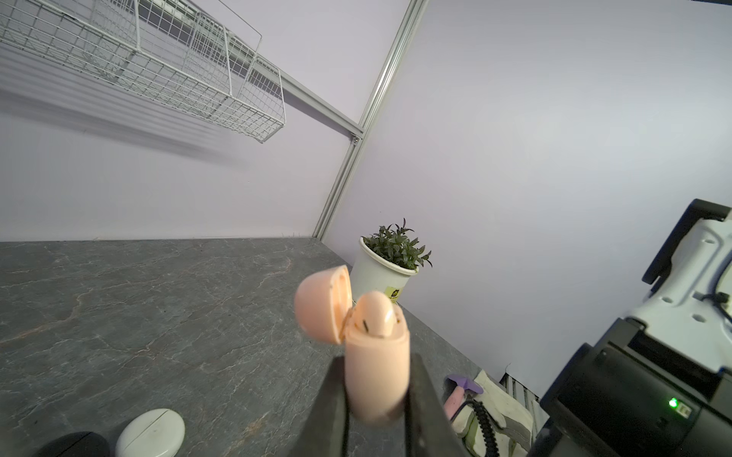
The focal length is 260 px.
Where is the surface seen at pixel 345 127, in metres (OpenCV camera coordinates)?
(-0.080, -0.289, 0.808)

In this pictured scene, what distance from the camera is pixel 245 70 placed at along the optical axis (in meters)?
0.508

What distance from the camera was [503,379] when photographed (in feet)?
2.302

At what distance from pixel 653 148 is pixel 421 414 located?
834 mm

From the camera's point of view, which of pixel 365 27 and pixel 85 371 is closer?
pixel 85 371

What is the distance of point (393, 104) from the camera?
87.0cm

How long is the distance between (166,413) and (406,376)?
308 mm

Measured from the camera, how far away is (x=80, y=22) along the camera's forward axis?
0.241 metres

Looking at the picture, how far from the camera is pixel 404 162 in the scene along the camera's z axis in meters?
0.848

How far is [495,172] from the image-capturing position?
0.726m

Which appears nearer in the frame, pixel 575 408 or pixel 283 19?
pixel 575 408

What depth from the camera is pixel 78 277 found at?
1.183 feet

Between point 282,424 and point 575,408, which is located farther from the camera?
point 282,424

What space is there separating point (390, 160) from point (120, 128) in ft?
2.166

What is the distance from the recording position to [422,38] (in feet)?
2.715

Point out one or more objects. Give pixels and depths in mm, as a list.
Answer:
- pale pink charging case (376, 368): 72 mm
- shut white case (150, 433): 235 mm

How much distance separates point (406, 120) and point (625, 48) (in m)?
0.545

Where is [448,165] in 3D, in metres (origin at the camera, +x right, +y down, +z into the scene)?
(0.237, -0.169, 0.787)
